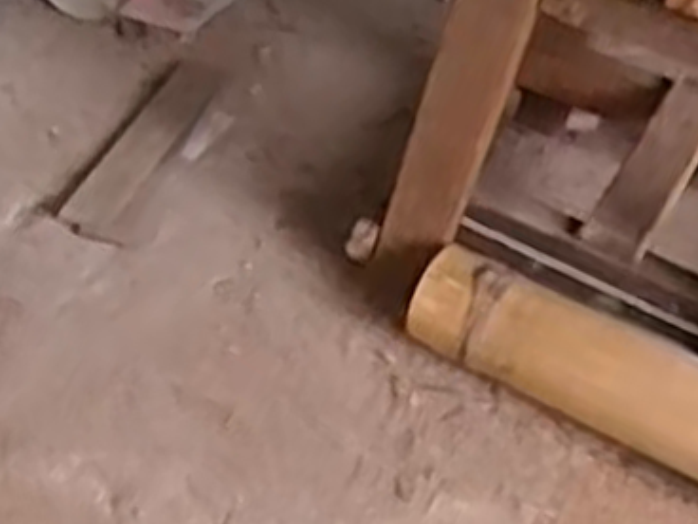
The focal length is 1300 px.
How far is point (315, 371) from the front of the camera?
120.1 cm

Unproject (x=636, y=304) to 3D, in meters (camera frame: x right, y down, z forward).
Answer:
(0.250, 0.038, 1.198)

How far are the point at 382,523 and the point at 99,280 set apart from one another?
38.4 cm

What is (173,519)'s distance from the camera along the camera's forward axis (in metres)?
1.072

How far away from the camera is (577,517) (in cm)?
111.0

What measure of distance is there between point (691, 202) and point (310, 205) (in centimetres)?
40.8

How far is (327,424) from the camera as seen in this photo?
115.2 cm

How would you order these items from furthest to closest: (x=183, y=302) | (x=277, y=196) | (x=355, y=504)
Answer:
(x=277, y=196)
(x=183, y=302)
(x=355, y=504)

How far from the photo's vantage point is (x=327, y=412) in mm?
1160

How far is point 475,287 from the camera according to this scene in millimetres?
1174

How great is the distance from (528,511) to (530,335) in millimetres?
153

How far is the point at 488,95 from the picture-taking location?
1132 mm

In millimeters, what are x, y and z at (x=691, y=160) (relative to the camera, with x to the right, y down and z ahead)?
(314, -94, 1278)

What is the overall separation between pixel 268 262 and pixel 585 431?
0.343m

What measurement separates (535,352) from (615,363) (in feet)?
0.218

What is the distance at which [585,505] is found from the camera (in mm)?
1120

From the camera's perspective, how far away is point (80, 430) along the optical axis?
1.122 m

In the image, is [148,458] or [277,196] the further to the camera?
[277,196]

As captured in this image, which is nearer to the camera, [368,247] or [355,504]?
[355,504]

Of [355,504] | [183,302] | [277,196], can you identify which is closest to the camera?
[355,504]

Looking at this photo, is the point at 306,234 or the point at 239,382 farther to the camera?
the point at 306,234

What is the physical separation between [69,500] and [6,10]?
0.776m

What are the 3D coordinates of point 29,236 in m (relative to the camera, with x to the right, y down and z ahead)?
(-0.326, -0.027, 1.299)
